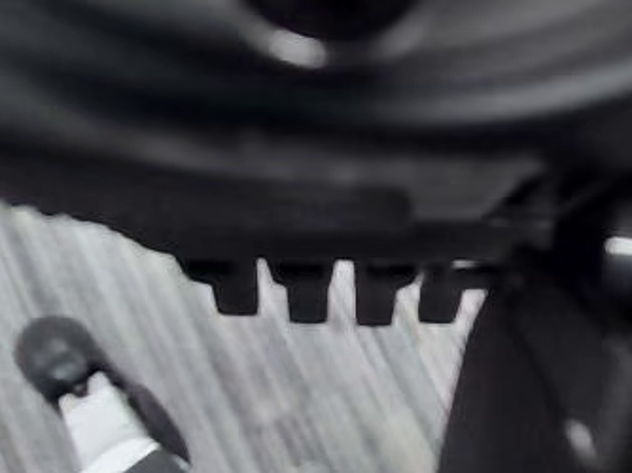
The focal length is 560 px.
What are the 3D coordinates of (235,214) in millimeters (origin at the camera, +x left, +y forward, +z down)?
(9, 65, -2)

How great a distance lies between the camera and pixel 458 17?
48 millimetres

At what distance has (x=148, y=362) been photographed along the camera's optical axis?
0.541 metres

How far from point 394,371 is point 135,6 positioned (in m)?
0.555

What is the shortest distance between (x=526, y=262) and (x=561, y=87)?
0.021m

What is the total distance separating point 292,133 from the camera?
2.15 inches

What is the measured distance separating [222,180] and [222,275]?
4.8 centimetres

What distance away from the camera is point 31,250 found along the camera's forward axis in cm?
55.8

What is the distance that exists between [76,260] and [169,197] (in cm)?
54.2

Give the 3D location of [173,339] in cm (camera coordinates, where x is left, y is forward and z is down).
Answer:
(13.9, 55.1, 10.2)

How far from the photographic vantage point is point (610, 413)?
46 millimetres

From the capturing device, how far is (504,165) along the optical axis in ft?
0.180

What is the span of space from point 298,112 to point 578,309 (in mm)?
32

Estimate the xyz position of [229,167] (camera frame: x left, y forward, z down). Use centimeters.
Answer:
(0.8, 5.8, -0.7)

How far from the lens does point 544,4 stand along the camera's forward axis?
1.88 inches

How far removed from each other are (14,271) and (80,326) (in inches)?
3.15

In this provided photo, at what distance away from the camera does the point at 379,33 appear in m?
0.049

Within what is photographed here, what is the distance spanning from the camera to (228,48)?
0.050 m
